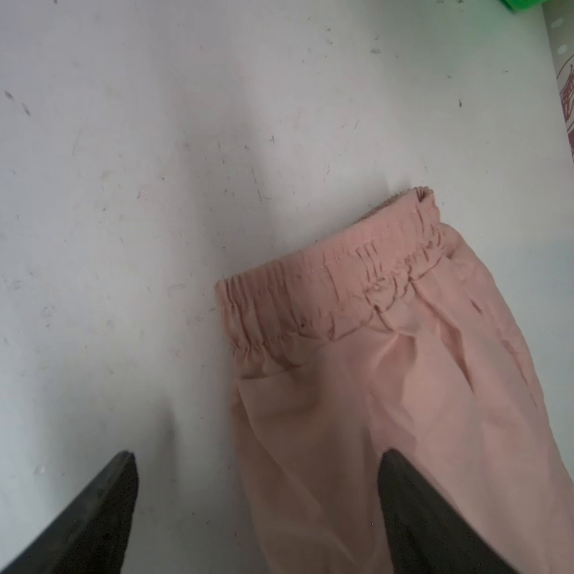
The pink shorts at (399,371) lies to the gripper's right.
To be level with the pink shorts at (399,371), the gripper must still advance 2 inches.
